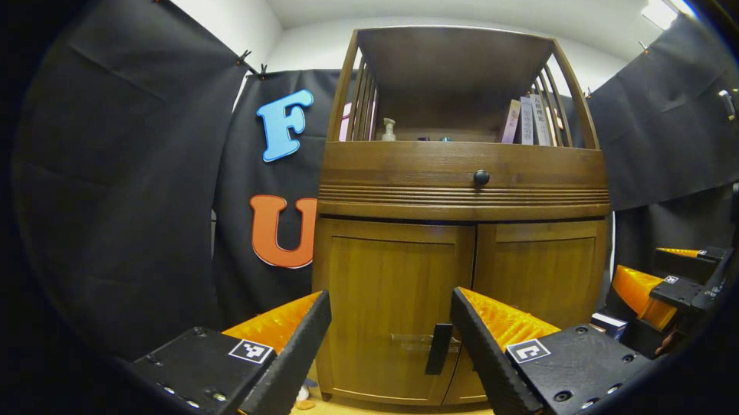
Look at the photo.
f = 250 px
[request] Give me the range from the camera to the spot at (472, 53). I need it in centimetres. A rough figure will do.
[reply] 52 centimetres
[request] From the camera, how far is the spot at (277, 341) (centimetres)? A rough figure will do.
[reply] 9 centimetres
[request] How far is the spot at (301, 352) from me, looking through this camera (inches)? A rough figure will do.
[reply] 4 inches
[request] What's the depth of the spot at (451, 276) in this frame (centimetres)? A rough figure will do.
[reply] 36 centimetres
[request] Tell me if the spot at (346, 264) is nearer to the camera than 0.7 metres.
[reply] yes
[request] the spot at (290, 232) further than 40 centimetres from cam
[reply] yes
